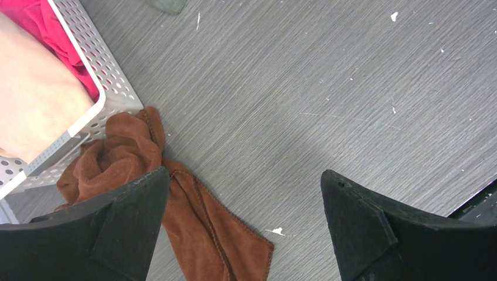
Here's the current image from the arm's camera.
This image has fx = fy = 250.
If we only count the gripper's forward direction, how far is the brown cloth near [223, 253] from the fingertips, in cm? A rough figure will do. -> Looks like 1 centimeter.
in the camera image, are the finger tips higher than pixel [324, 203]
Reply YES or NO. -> YES.
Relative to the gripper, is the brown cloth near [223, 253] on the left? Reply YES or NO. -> YES
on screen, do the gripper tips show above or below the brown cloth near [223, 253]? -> In the image, the gripper tips are above the brown cloth near [223, 253].
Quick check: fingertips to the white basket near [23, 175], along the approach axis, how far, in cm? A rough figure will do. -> Roughly 8 centimeters ahead of the tips.
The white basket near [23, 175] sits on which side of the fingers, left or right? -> From what I can see, left.
